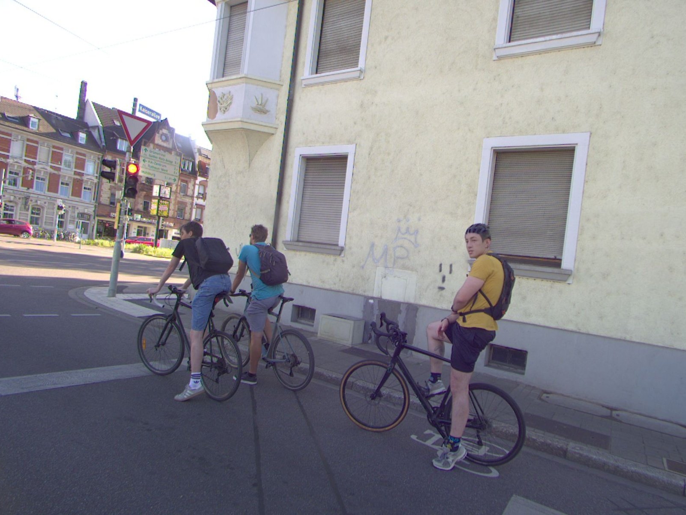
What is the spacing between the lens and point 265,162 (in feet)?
31.3

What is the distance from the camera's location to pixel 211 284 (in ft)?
14.4

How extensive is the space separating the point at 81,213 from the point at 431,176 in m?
59.3

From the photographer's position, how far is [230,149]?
32.9ft

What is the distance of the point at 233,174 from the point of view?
33.3 feet

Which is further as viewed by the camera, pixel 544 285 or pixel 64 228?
pixel 64 228

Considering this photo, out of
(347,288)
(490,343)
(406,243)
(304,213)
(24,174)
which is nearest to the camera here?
(490,343)

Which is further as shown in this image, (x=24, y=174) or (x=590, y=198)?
(x=24, y=174)

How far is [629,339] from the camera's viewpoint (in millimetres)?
5429

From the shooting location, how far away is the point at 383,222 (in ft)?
25.3

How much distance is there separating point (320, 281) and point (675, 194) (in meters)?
5.83

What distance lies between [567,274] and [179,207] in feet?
221

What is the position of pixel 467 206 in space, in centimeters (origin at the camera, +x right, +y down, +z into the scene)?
(204, -81, 685)

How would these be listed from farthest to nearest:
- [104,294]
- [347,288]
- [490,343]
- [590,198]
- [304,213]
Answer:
1. [104,294]
2. [304,213]
3. [347,288]
4. [590,198]
5. [490,343]

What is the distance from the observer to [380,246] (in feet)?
25.3

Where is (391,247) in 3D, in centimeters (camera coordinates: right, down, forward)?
(88, -17, 759)

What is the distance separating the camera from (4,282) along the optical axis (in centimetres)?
1093

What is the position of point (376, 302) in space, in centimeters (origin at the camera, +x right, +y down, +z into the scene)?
(62, 79, 762)

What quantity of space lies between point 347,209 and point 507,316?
16.7 feet

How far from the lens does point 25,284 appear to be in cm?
1095

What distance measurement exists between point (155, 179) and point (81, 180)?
5270 centimetres

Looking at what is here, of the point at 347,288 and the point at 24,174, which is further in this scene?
the point at 24,174

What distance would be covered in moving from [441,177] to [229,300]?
4.26 m
